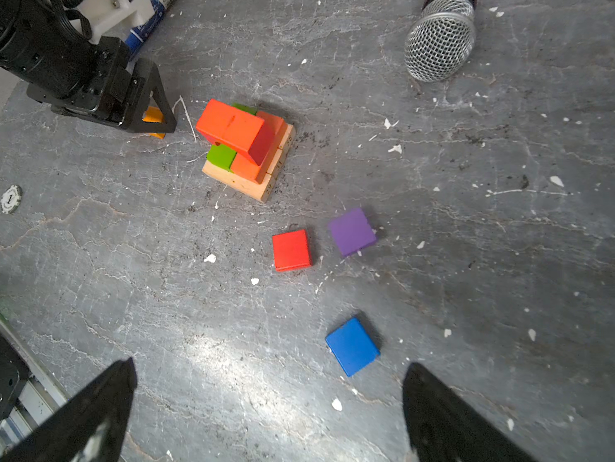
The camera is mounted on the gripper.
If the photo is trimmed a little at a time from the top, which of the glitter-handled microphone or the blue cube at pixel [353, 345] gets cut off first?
the glitter-handled microphone
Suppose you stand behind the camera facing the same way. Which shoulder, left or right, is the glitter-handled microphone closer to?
right
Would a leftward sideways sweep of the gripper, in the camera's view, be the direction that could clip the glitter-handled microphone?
no
